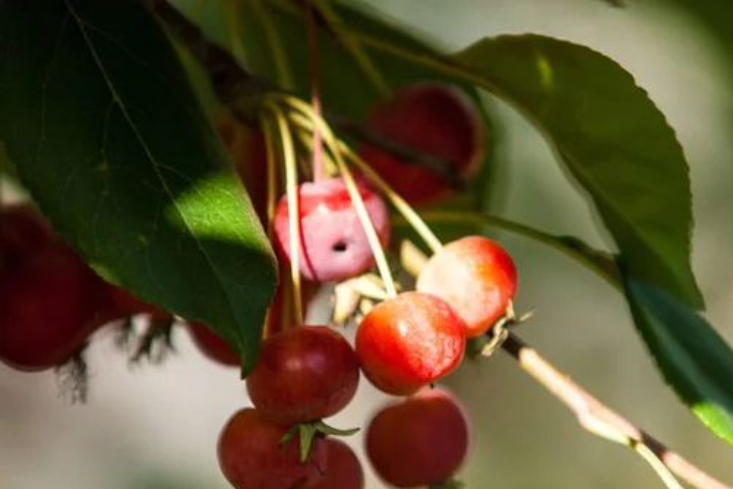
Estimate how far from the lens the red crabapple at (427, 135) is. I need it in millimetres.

about 273 mm

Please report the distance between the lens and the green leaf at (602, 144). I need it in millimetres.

about 248 mm

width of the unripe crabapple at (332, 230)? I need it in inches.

about 0.5 in

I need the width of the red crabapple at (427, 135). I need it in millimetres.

about 17 mm

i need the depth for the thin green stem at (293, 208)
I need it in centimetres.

about 21.7 cm

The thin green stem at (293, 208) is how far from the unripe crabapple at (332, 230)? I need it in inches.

about 0.2 in

